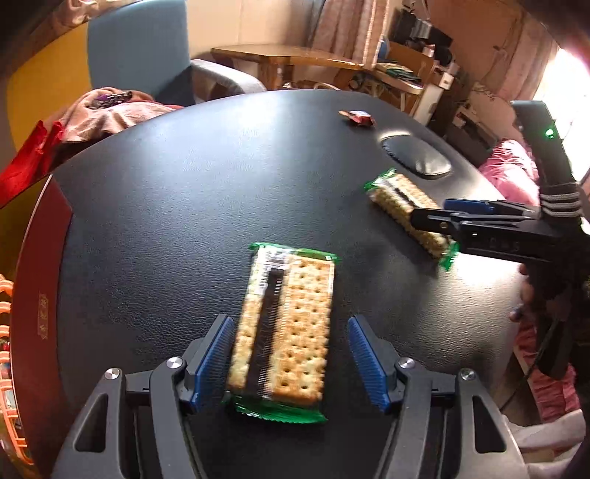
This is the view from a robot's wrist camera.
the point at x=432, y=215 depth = 5.9 inches
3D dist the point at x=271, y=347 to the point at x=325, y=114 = 14.1 inches
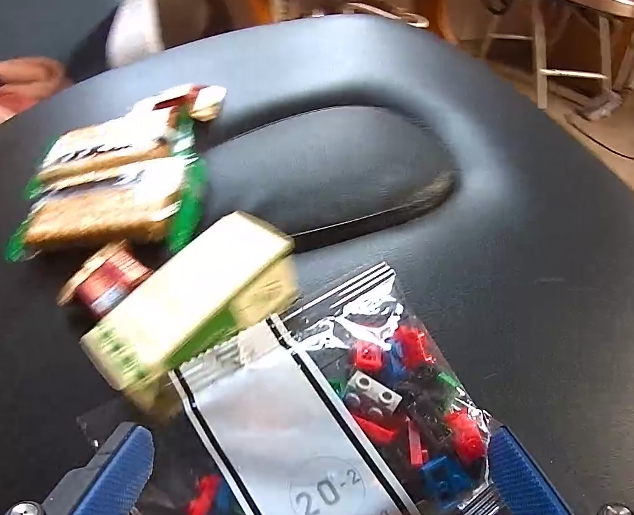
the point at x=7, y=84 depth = 21.7 inches
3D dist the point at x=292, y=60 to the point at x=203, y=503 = 13.0 inches
